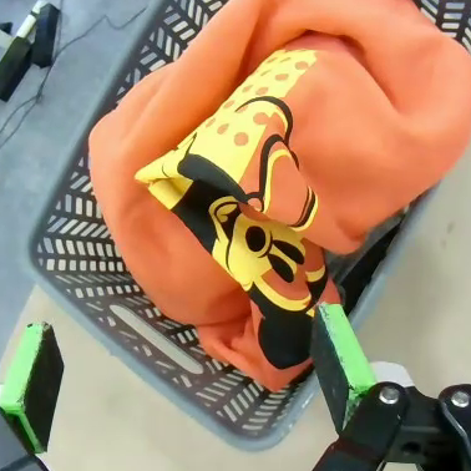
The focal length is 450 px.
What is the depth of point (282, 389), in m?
0.285
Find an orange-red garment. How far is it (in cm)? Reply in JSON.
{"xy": [380, 99], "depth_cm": 19.1}
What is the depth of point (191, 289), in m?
0.282
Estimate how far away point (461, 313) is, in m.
0.303
